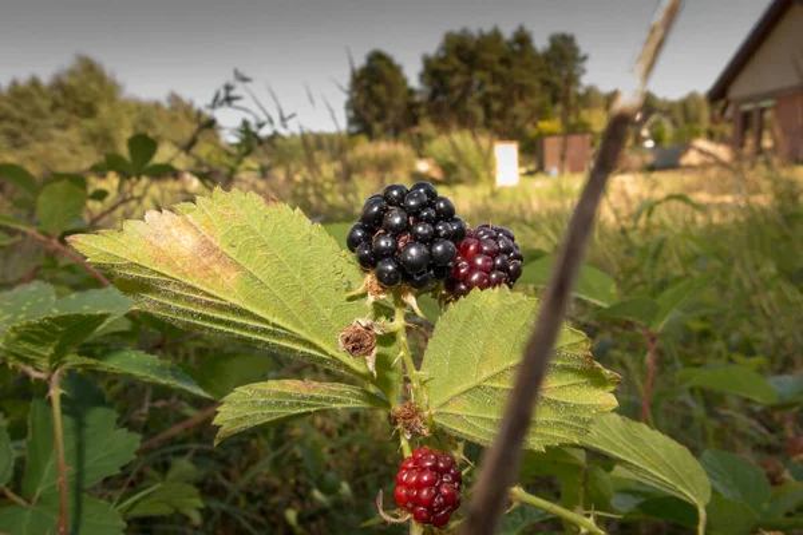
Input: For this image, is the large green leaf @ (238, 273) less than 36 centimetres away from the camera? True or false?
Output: True.
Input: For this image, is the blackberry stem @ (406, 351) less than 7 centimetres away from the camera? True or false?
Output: False.
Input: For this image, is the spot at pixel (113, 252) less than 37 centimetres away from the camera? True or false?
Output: True.
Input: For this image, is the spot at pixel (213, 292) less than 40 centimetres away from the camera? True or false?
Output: True.
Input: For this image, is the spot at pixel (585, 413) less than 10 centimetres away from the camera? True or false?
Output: False.
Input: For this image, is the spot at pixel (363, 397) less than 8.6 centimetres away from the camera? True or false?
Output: False.
